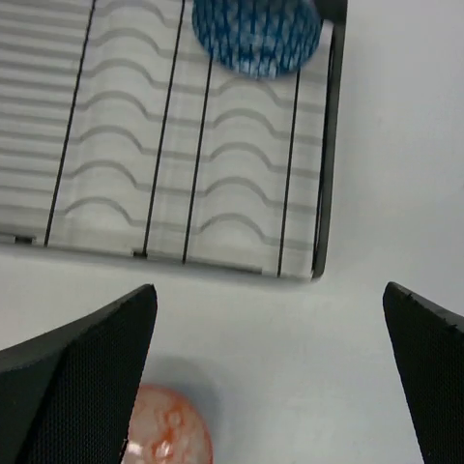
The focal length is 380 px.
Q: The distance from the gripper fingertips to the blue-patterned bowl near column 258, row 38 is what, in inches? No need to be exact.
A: 12
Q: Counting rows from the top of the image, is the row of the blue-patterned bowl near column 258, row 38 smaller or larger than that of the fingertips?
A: smaller
